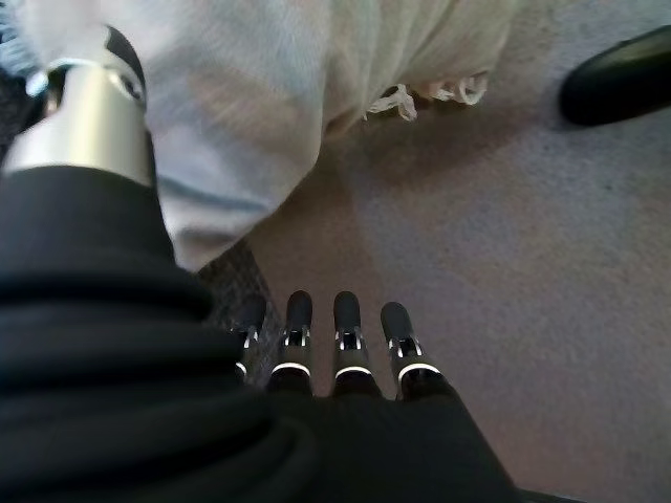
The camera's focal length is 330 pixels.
how far away is the spot at (507, 454) from the camera in this shot
In centimetres, please. A rough figure will do.
Roughly 56 centimetres from the viewpoint.
How far is the spot at (516, 450) beyond the spot at (642, 34) as seen from the camera? In centimetres, please. A rough figure will do.
Looks like 24 centimetres.
Give me the depth of the spot at (598, 125). In centimetres, please. A rough figure will do.
35 centimetres from the camera.
